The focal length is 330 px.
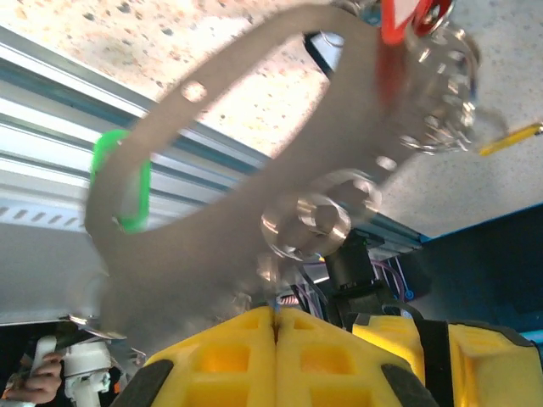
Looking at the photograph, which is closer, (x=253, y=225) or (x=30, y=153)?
(x=253, y=225)

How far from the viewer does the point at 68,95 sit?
0.483 feet

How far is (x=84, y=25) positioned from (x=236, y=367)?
125 millimetres

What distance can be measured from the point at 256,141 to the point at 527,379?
0.167 m

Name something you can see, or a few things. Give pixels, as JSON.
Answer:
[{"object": "green tag", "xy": [143, 191]}, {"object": "small rings", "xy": [441, 94]}, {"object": "keyring", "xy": [291, 229]}]

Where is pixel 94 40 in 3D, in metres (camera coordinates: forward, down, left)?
(0.123, -0.061, 0.067)

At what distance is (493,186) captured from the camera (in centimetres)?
40.8

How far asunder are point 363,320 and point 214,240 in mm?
79

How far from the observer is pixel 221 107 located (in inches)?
6.78

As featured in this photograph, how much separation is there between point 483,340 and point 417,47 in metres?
0.104

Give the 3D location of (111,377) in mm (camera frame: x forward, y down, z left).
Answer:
(941, 503, 460)

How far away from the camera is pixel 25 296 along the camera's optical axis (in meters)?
0.431

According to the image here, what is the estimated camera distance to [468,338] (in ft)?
0.392

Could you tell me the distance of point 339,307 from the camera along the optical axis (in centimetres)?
42.3

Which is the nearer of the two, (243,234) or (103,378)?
(243,234)

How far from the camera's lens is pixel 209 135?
0.194 m

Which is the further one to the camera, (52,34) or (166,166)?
(166,166)

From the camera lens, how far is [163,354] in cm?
6.6
